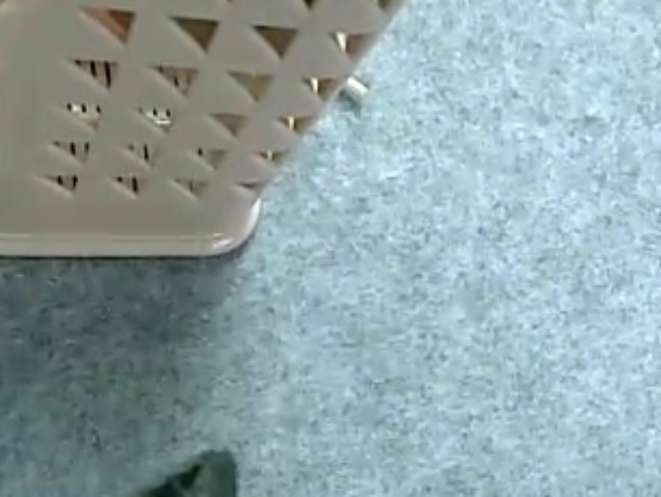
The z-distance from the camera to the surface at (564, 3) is 38 centimeters.
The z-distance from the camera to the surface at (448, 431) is 28 centimeters.
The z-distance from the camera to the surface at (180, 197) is 25 centimeters.
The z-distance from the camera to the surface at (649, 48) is 39 centimeters.
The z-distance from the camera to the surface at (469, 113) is 34 centimeters.
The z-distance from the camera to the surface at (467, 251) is 31 centimeters.
